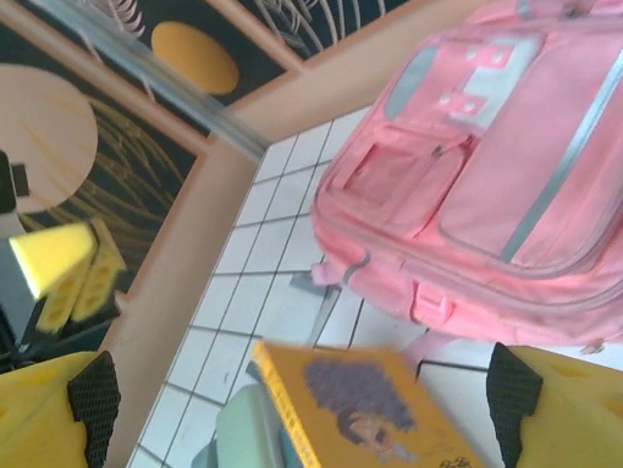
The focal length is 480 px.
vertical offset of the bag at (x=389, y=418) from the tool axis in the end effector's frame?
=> Down 25.1 cm
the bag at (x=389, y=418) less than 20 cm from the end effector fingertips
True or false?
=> False
